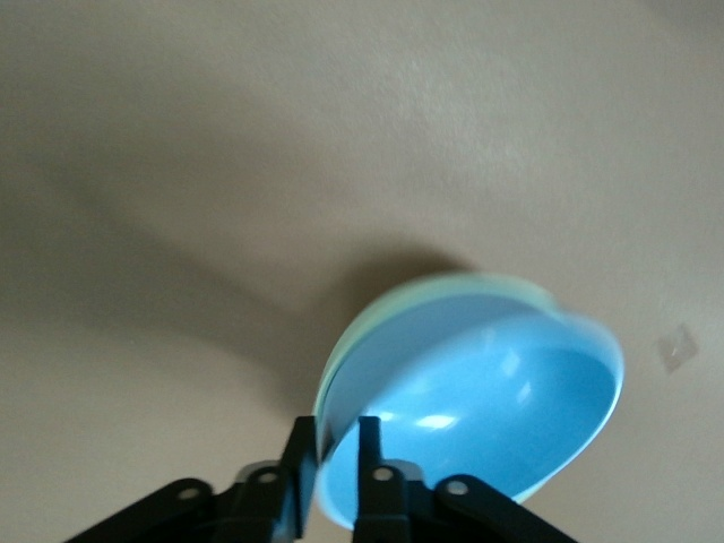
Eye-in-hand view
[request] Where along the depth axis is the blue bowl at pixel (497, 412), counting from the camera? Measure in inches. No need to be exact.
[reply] About 9 in.
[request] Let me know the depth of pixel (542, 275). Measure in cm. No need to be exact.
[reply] About 24 cm.
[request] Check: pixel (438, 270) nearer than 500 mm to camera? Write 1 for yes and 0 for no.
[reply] 1
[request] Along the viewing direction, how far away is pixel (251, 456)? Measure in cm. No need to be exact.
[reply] About 26 cm.
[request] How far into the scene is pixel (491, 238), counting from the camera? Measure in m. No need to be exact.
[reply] About 0.23 m.
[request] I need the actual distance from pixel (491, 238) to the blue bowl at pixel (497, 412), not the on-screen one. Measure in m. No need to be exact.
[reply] About 0.10 m.
